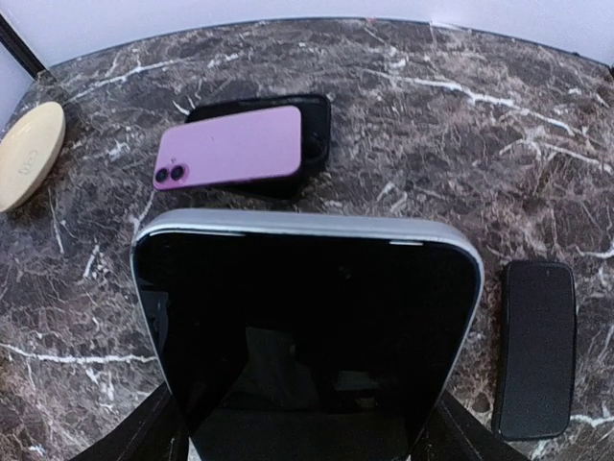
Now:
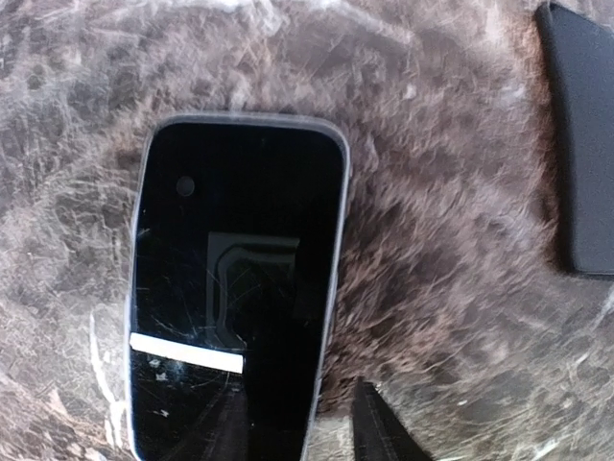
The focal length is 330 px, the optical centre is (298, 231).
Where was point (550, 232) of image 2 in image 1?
[487, 417]
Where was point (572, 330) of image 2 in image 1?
out of view
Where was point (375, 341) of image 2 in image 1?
out of view
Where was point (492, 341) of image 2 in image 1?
out of view
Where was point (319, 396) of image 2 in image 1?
out of view
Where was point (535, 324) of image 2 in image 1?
out of view
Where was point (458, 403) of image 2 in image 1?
out of view
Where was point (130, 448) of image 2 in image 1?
out of view
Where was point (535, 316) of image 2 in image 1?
out of view
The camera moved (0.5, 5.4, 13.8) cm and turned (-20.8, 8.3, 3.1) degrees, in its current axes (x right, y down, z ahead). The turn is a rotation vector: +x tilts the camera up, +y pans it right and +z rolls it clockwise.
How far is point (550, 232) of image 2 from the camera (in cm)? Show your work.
Match in image 1: (487, 417)
Lens distortion: too large to triangulate
Depth ≈ 12.1 cm
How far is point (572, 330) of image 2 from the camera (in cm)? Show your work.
Match in image 1: out of view, so can't triangulate
Depth ≈ 12.0 cm
